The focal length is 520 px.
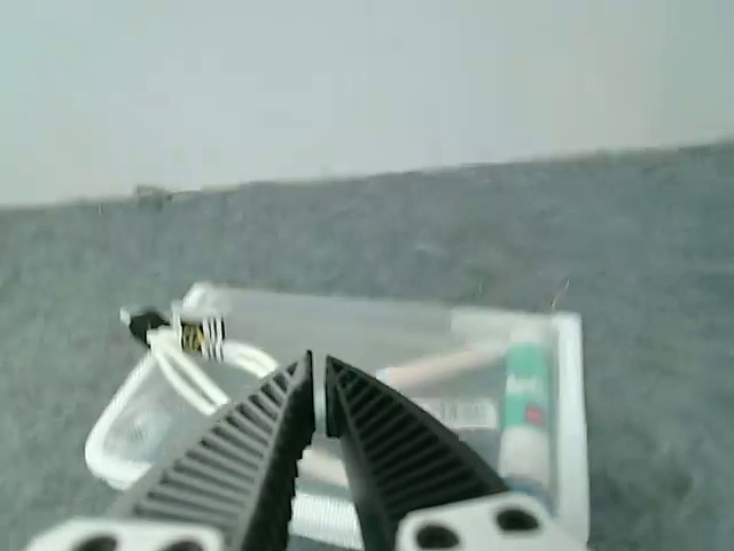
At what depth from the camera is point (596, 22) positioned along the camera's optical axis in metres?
0.369

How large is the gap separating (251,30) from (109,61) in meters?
0.119

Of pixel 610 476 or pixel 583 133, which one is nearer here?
pixel 610 476

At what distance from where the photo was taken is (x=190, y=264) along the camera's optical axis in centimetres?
36.8

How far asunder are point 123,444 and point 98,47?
1.015 ft

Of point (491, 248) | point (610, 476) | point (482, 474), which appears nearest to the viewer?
point (482, 474)

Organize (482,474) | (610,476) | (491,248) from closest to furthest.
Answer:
(482,474) < (610,476) < (491,248)

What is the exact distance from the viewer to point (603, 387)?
0.252 m

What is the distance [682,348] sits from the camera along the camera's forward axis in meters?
0.264

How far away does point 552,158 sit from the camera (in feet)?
1.382

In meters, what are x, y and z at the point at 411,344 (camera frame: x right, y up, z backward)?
(0.025, -0.037, -0.298)

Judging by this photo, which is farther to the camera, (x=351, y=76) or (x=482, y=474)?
(x=351, y=76)

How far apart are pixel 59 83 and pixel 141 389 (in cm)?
29.3

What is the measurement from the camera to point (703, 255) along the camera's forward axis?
1.028ft

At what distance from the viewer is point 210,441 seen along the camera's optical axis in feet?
0.312

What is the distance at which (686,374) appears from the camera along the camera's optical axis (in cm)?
25.1

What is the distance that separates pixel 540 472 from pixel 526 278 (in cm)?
13.6

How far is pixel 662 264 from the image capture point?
0.312 metres

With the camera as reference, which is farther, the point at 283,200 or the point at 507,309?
the point at 283,200

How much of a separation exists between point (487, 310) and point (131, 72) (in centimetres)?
33.3

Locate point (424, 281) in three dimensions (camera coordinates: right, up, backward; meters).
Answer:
(0.036, -0.001, -0.324)

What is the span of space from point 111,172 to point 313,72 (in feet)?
0.699

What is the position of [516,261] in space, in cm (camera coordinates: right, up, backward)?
(9.5, 1.2, -33.0)
